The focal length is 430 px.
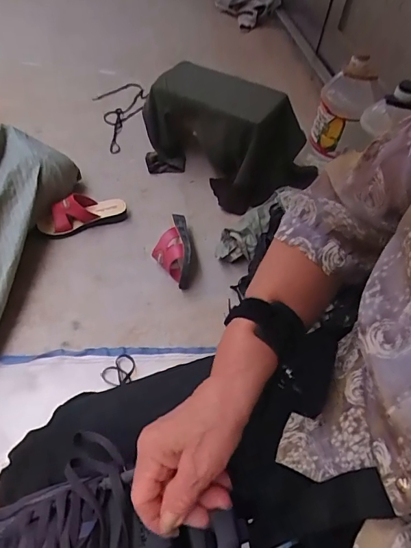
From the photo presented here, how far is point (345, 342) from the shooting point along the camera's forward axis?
1.376 ft

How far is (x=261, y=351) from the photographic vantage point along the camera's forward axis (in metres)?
0.32

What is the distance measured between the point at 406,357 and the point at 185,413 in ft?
0.51

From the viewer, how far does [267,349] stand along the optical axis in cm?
31.8

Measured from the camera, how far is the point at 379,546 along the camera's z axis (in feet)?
0.91

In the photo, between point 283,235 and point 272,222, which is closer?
point 283,235

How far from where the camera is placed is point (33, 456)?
478 millimetres

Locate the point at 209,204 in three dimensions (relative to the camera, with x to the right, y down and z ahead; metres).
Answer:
(0.011, -0.204, 1.250)

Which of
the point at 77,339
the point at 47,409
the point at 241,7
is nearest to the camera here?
the point at 47,409

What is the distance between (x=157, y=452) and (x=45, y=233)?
0.93m

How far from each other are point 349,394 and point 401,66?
3.616 feet

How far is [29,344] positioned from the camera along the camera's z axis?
916 mm

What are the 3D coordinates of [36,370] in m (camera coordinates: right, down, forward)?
(-0.348, 0.198, 0.878)

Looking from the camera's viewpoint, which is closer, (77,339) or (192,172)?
(77,339)

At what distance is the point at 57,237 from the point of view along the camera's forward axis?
1124mm

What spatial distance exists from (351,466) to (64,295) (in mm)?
819

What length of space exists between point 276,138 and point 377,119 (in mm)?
267

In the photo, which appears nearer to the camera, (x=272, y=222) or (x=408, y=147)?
(x=408, y=147)

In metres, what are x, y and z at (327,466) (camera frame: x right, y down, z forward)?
(0.095, 0.150, 0.333)

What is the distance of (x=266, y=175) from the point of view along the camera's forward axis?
1.24 meters

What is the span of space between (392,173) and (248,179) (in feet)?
2.97

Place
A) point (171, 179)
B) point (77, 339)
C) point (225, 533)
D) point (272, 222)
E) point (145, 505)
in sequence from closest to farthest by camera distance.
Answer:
point (145, 505) < point (225, 533) < point (77, 339) < point (272, 222) < point (171, 179)

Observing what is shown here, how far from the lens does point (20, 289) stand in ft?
3.28
